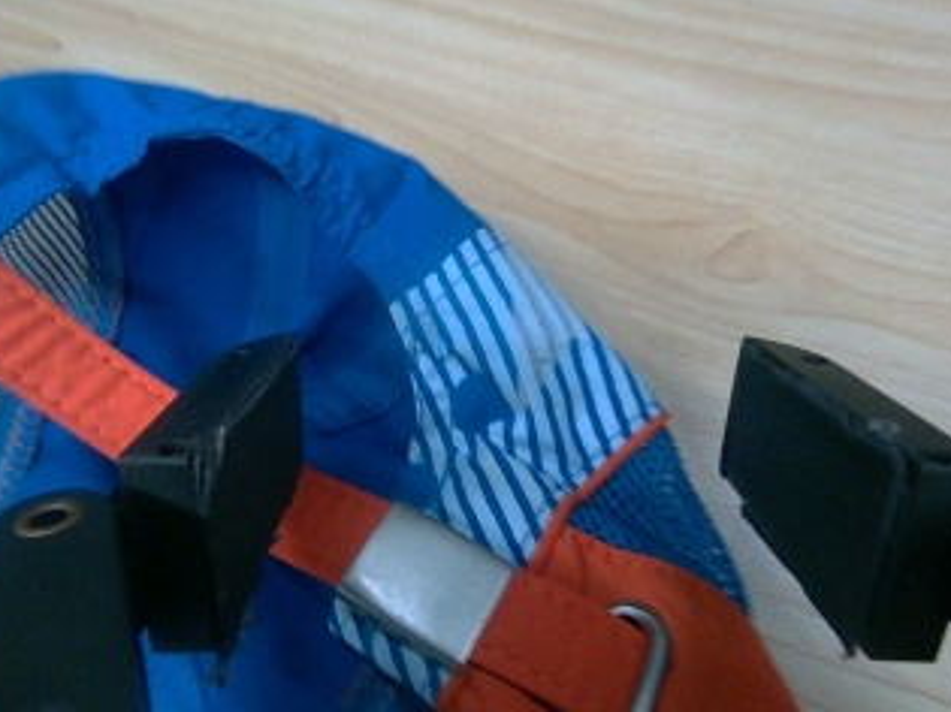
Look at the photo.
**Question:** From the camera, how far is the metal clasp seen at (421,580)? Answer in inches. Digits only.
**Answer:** 3.5

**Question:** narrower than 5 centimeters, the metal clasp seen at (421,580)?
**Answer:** yes

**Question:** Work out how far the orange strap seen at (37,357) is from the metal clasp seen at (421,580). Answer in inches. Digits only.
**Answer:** 2.5

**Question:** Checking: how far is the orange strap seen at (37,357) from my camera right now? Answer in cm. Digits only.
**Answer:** 9.5

